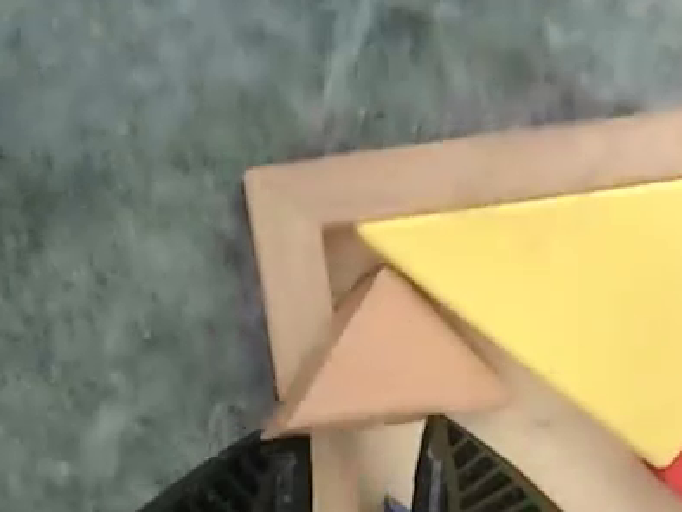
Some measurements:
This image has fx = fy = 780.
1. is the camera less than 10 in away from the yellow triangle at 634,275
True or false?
true
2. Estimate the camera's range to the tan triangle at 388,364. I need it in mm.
118 mm
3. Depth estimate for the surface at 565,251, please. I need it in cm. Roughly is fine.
12 cm
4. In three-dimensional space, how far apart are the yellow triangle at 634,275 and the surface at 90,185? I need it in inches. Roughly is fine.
3 in
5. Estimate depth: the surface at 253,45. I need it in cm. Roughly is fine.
12 cm
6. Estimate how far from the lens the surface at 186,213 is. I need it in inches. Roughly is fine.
5 in
